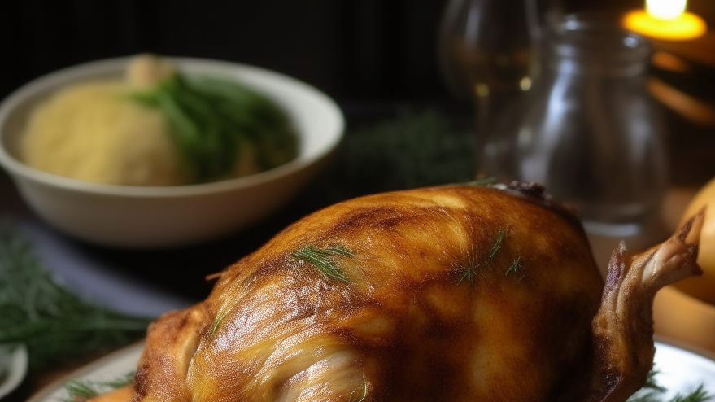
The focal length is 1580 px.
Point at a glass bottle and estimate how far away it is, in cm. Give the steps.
Position in the image: (588, 127)
Endpoints: (573, 15), (601, 233)
Apparent size = √((601 - 573)² + (233 - 15)²) = 220 px
Actual size ≈ 12.9 cm
Distance = focal length · actual size / apparent size = 1580 · 12.9 / 220 = 92.6 cm
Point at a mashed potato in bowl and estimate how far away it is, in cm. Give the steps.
Position in the image: (156, 130)
Endpoints: (26, 130), (293, 133)
Apparent size = √((293 - 26)² + (133 - 130)²) = 267 px
Actual size ≈ 16.2 cm
Distance = focal length · actual size / apparent size = 1580 · 16.2 / 267 = 95.9 cm
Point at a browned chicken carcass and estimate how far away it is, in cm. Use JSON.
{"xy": [365, 373], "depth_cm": 56.9}
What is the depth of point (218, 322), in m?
0.60
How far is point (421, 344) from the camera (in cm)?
58.3
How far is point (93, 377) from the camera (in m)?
0.71
